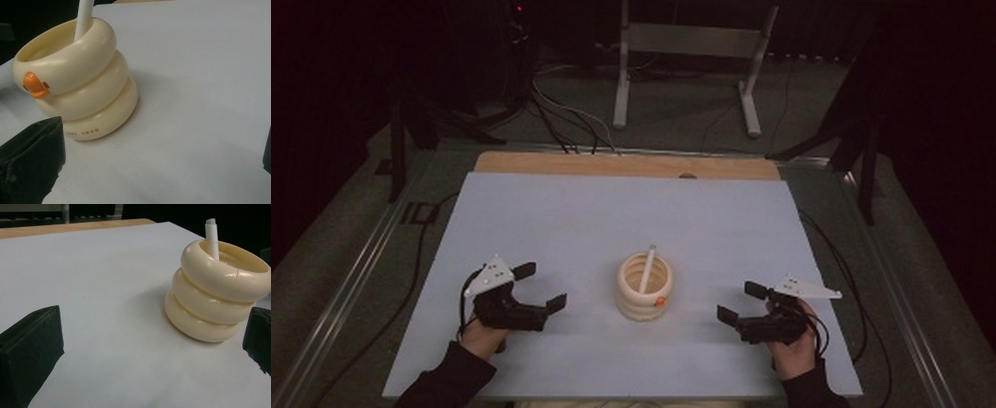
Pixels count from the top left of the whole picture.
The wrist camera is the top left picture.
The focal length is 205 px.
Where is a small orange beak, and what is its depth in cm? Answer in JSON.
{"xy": [35, 85], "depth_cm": 15.8}
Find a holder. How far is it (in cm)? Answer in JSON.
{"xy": [77, 80], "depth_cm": 16.5}
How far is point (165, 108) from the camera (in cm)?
22.1
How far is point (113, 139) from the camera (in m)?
0.21
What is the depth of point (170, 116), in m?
0.21
